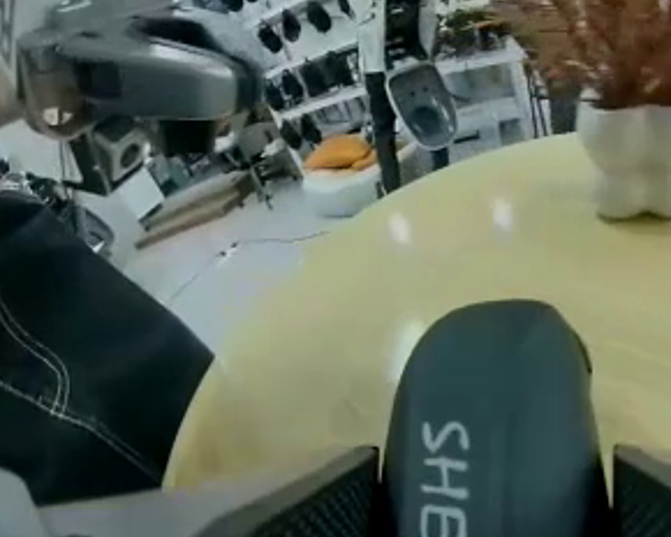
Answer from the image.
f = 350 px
### If I drew a straight line from pixel (211, 179) to pixel (295, 417), how long would it be?
a: 680 centimeters b: 1192 centimeters c: 387 centimeters d: 2091 centimeters
c

### Which has the larger depth value, pixel (586, 109) or pixel (211, 179)?
a: pixel (586, 109) b: pixel (211, 179)
b

### Depth of pixel (454, 473) from the viewer?
a: 3 centimeters b: 2 centimeters c: 7 centimeters
c

### pixel (662, 288) vs pixel (352, 267), which is further away
a: pixel (662, 288) b: pixel (352, 267)
b

### What distance is there between pixel (662, 288) and pixel (352, 267)?
a: 16 centimeters b: 22 centimeters c: 44 centimeters d: 32 centimeters
b

### What is the distance between the camera and pixel (387, 158)?
a: 585 centimeters b: 335 centimeters c: 110 centimeters d: 192 centimeters
d

### In this picture, how far from the camera is pixel (295, 417)?
a: 10 centimeters b: 20 centimeters
b

